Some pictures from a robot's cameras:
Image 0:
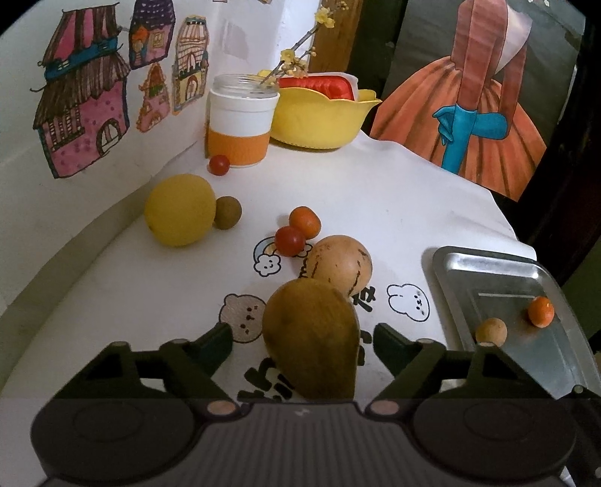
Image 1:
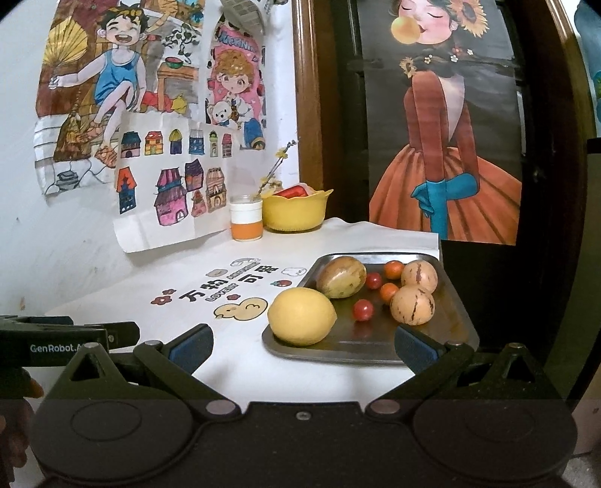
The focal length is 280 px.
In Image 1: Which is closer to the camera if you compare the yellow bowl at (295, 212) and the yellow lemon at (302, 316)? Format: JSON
{"estimate": "yellow lemon"}

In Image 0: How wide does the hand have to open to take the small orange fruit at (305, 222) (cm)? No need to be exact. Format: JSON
{"estimate_cm": 3}

